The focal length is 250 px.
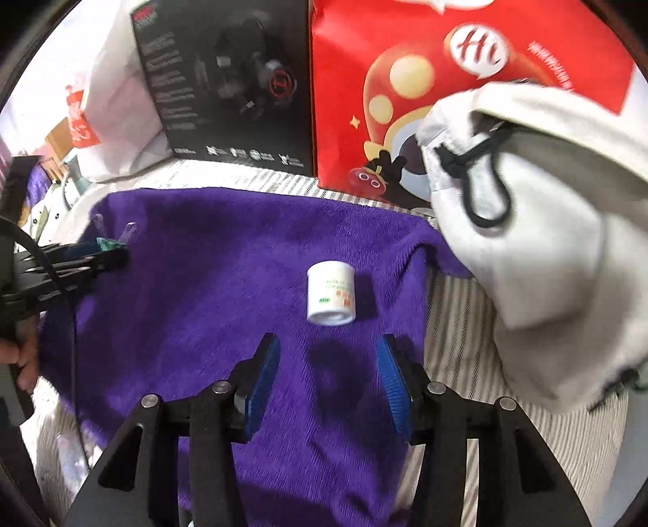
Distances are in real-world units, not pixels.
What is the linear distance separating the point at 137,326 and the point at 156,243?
0.263 ft

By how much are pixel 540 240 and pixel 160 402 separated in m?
0.15

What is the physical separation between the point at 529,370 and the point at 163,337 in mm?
250

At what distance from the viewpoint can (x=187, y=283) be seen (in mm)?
173

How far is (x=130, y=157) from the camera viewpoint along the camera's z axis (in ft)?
0.75

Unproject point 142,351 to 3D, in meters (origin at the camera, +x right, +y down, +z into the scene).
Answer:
(-0.144, 0.058, 0.146)

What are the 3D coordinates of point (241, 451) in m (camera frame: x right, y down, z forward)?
(-0.054, 0.107, 0.118)

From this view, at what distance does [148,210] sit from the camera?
0.19m

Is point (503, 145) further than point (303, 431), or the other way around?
point (303, 431)

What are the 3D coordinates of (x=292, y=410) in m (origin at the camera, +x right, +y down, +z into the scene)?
(-0.022, 0.080, 0.132)

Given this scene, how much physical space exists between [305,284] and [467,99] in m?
0.15

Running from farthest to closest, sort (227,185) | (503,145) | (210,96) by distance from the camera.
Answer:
1. (227,185)
2. (210,96)
3. (503,145)

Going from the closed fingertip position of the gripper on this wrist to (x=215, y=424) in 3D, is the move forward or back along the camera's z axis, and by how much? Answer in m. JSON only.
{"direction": "back", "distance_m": 0.074}

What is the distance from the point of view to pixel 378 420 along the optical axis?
119 mm

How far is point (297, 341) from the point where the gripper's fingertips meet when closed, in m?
0.03

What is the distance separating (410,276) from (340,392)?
8.1 cm

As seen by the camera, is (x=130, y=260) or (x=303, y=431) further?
(x=130, y=260)

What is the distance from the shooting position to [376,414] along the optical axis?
12.2 centimetres

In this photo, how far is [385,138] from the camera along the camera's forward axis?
0.496ft

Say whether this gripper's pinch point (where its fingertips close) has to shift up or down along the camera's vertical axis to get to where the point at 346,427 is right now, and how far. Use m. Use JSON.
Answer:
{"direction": "down", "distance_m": 0.051}

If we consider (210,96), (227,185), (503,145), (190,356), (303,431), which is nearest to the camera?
(503,145)

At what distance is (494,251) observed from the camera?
0.09 metres

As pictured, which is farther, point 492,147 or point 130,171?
point 130,171

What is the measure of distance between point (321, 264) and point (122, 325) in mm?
179

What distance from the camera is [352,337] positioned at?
154 mm

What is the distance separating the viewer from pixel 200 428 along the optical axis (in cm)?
5.3

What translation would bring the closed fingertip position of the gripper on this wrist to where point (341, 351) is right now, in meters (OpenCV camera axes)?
(0.006, 0.010, 0.021)
